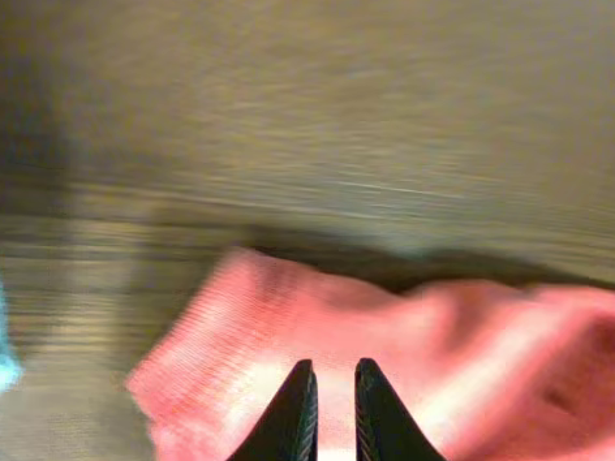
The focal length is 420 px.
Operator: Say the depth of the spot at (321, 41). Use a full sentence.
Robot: The camera's distance to the spot at (321, 41) comes out to 13.8 cm.
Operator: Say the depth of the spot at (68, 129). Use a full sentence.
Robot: The camera's distance to the spot at (68, 129) comes out to 11.8 cm.
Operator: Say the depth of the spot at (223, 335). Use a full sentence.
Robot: The camera's distance to the spot at (223, 335) comes out to 13.0 cm.
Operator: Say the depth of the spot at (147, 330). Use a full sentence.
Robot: The camera's distance to the spot at (147, 330) comes out to 13.1 cm.
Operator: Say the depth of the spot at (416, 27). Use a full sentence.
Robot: The camera's distance to the spot at (416, 27) comes out to 14.8 cm.
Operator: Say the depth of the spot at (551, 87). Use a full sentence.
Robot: The camera's distance to the spot at (551, 87) comes out to 17.3 cm.
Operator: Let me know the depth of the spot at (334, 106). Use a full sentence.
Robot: The spot at (334, 106) appears at a camera distance of 14.2 cm.
